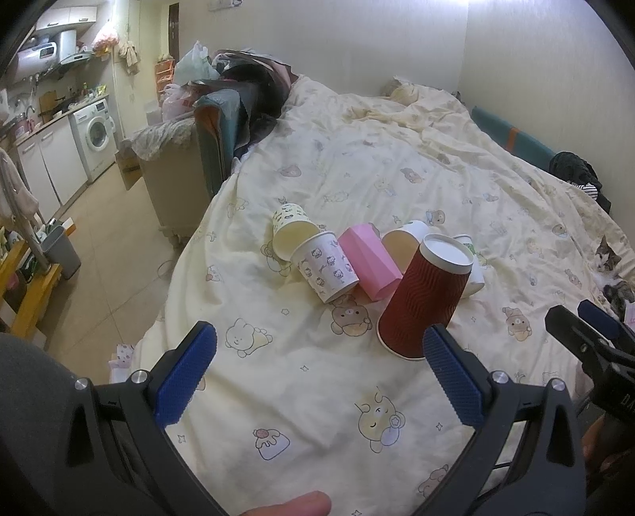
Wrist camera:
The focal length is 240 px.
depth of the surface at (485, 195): 57.8 cm
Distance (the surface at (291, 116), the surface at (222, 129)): 47.0 cm
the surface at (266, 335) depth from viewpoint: 26.3 cm
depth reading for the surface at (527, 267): 38.2 cm
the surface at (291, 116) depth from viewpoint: 86.3 cm
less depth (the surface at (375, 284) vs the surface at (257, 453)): the surface at (257, 453)
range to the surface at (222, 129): 48.9 cm
